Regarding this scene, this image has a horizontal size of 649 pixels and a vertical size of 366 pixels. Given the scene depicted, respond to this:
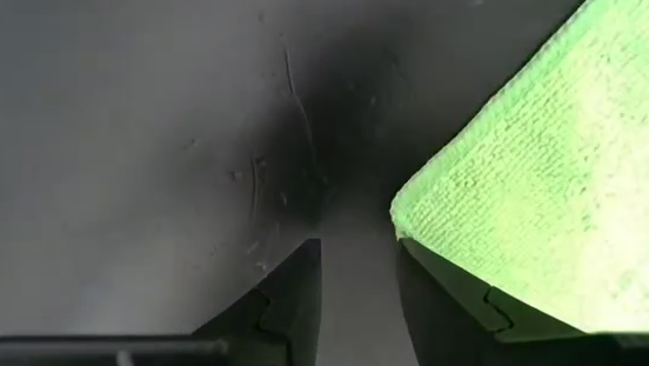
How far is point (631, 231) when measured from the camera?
12.3 centimetres

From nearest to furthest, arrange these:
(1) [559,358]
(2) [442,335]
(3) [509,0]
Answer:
(1) [559,358], (2) [442,335], (3) [509,0]

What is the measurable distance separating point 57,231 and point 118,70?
0.057m

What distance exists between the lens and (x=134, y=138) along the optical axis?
112mm

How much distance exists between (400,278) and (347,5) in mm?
74

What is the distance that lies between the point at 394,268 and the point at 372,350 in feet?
0.113

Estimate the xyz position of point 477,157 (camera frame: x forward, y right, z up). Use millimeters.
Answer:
(115, 47, 8)

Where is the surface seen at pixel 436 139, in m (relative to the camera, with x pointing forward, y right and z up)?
(0.114, 0.034, 0.013)

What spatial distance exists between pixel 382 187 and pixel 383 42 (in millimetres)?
42

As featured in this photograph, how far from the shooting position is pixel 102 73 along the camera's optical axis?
0.350ft

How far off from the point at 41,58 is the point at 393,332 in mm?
139

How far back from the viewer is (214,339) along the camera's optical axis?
0.035 meters

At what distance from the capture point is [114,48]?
0.344 ft

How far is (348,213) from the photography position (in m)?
0.121

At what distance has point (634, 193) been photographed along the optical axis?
119mm

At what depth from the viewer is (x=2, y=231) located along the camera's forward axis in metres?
0.121

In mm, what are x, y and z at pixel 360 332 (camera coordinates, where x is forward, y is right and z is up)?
(135, 13, -53)

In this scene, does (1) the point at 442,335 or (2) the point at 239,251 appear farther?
(2) the point at 239,251

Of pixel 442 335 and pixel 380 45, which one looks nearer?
pixel 442 335

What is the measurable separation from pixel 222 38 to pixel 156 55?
19mm

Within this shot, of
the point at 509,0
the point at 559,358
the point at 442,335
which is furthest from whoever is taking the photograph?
the point at 509,0

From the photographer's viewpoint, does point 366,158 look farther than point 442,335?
Yes

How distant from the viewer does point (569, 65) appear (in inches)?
4.21
